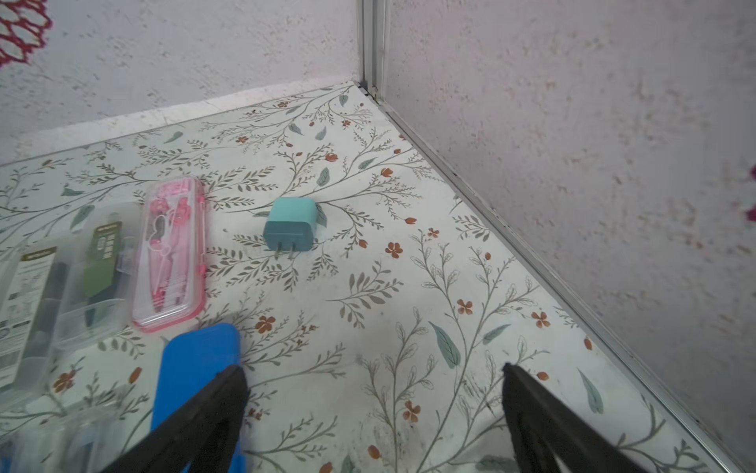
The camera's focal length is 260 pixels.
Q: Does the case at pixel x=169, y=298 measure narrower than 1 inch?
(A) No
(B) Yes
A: A
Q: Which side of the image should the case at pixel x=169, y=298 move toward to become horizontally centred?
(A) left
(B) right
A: B
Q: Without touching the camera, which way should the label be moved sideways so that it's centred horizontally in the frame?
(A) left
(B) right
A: B
